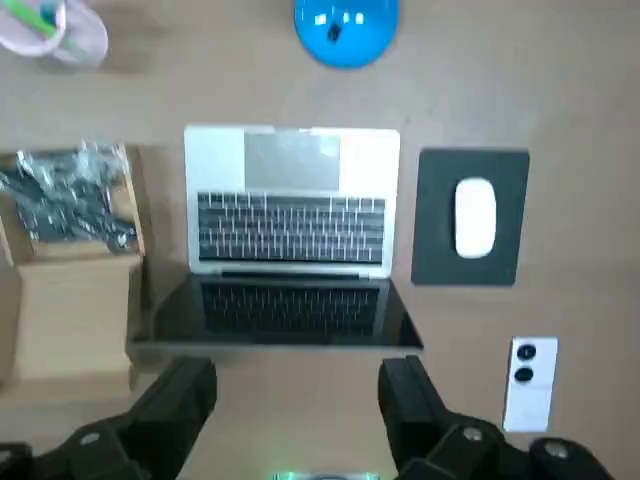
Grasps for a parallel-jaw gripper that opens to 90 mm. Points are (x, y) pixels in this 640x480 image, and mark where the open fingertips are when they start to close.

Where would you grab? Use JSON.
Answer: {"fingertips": [[445, 220], [497, 217]]}

